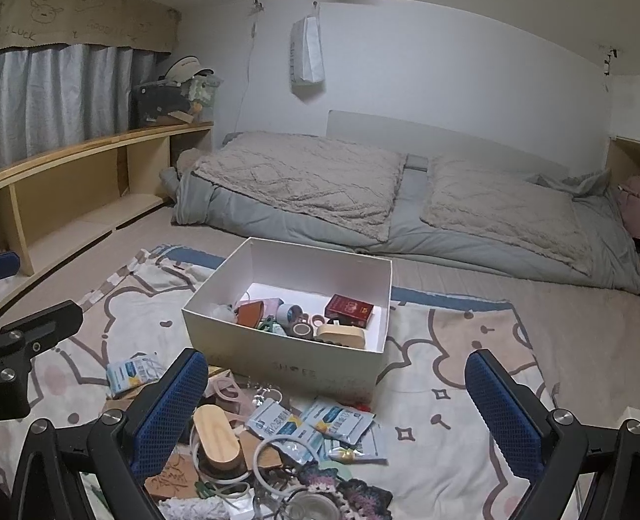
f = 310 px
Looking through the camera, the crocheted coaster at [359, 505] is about 262 mm away.
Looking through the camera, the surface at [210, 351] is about 455 mm away.
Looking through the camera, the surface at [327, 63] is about 1104 mm away.
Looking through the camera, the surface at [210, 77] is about 1092 mm away.
